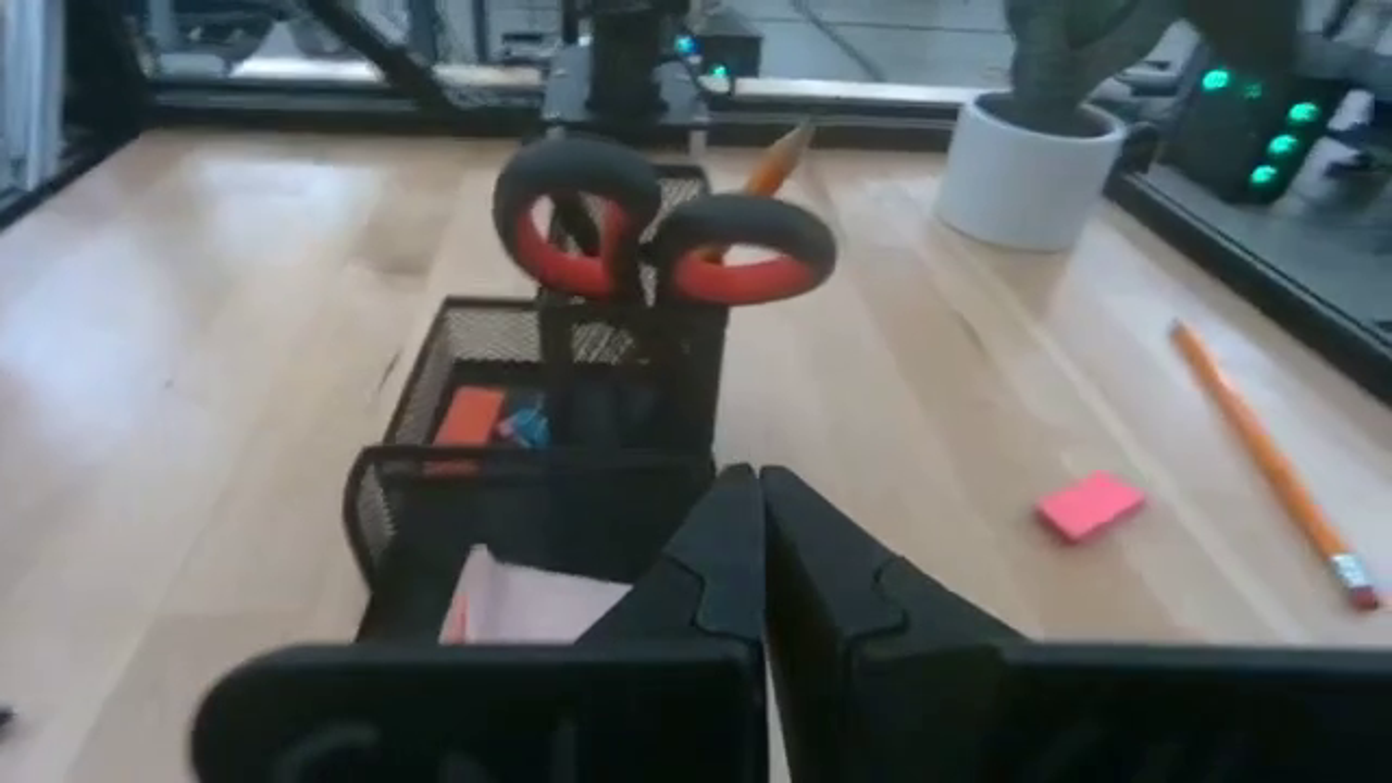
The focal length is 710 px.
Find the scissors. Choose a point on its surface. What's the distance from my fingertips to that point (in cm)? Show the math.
Where the fingertips would meet: at (761, 514), depth ≈ 10.9 cm
Scissors: at (657, 233), depth ≈ 15.0 cm
Forward = object depth - fingertip depth = 15.0 - 10.9 = 4.1 cm
Right of the fingertips ≈ -1.8 cm
Down from the fingertips ≈ -5.2 cm
Straight-line distance = sqrt(forward^2 + right^2 + down^2) = sqrt(4.1^2 + (-1.8)^2 + (-5.2)^2) = 6.9 cm
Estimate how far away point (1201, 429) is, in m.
0.325
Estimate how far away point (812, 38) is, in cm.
376.5
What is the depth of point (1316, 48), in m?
2.634
